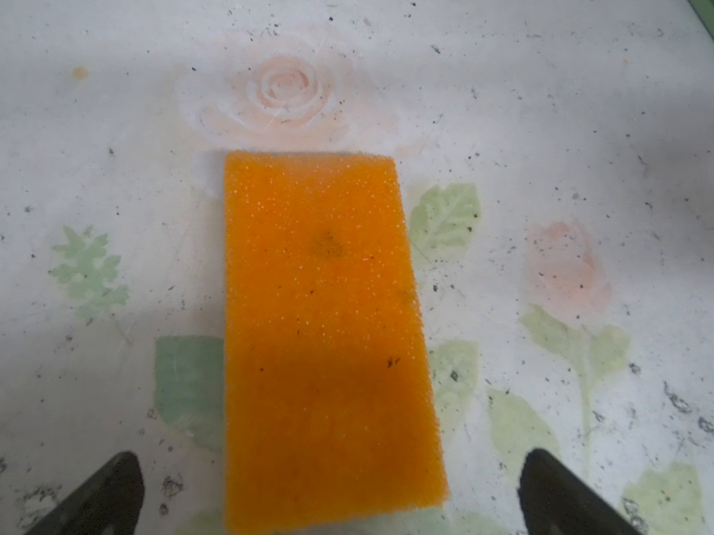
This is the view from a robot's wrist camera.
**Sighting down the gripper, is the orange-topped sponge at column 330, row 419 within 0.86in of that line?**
yes

